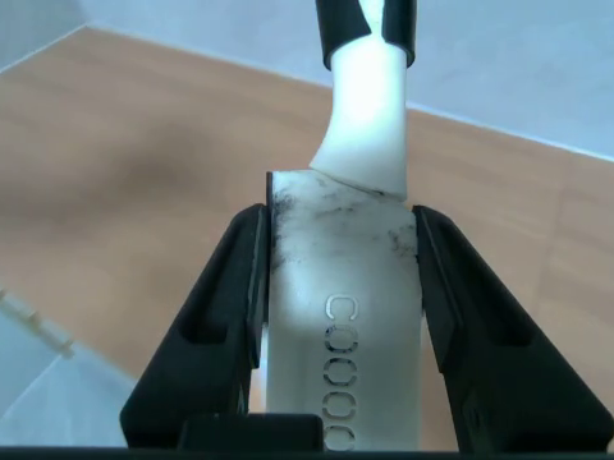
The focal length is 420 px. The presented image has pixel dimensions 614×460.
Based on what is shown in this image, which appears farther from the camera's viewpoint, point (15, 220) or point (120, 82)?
point (120, 82)

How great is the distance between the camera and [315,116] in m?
0.729

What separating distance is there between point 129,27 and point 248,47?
363mm

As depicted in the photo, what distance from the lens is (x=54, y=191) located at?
2.168 feet

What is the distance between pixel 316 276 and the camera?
4.56 inches

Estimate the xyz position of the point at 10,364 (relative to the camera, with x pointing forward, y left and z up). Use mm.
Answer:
(1133, 808, -369)

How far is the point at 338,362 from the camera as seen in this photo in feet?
0.370

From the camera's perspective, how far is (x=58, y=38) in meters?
0.940

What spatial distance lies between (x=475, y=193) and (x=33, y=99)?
0.873m

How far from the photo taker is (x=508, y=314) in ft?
0.289

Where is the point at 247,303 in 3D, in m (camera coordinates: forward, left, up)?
(0.093, 0.013, -0.016)

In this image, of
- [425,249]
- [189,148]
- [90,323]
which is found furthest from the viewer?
[189,148]

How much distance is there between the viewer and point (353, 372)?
113 millimetres

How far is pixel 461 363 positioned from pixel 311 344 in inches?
1.62

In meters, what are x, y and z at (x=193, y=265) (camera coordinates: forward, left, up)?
(0.541, 0.146, -0.045)

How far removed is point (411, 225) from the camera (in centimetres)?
12.0

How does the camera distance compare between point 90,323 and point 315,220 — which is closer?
point 315,220

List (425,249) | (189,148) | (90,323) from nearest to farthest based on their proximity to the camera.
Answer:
1. (425,249)
2. (90,323)
3. (189,148)

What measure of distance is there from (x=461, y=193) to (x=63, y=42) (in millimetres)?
944

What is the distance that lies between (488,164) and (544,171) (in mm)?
78

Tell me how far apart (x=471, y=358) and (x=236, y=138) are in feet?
2.192

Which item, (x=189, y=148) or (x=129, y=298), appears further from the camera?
(x=189, y=148)

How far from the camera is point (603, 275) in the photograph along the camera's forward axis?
0.484m
